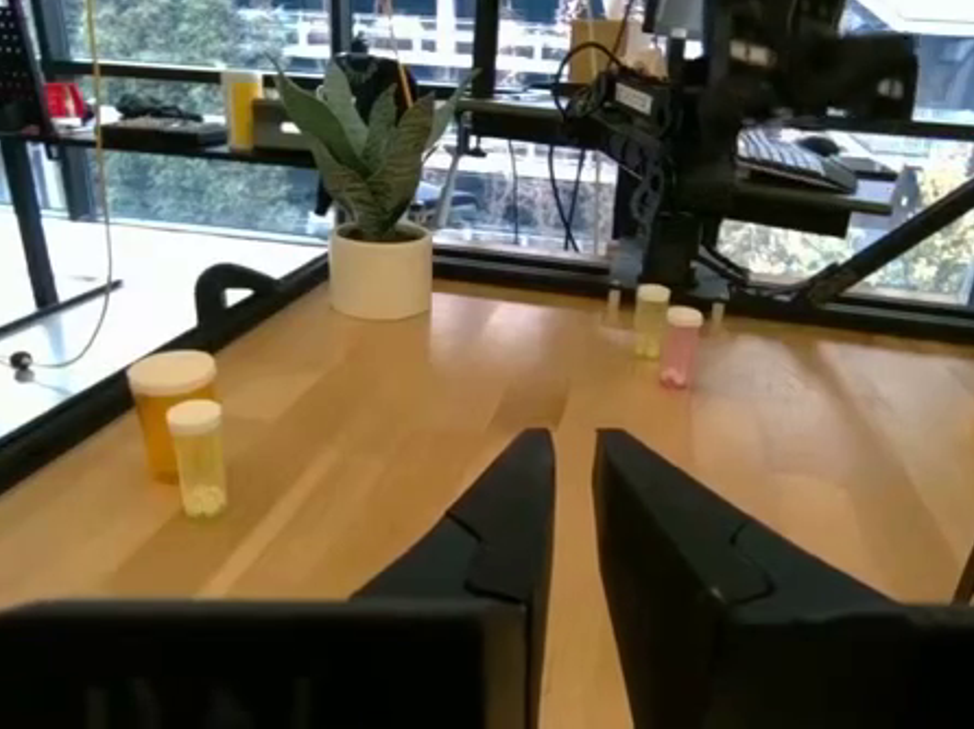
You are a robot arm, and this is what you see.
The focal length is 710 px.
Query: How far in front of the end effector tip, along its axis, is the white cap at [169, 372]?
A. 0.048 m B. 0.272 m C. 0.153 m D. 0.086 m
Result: B
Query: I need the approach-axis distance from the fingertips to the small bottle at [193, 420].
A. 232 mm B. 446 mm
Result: A
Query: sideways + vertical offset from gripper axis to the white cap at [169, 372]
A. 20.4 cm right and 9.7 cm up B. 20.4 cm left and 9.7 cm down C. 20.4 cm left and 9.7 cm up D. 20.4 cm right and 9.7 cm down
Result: B
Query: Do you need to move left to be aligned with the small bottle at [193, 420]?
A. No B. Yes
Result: B
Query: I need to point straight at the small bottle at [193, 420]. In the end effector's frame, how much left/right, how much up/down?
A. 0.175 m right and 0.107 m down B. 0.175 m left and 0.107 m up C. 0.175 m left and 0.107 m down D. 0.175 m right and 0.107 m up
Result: C
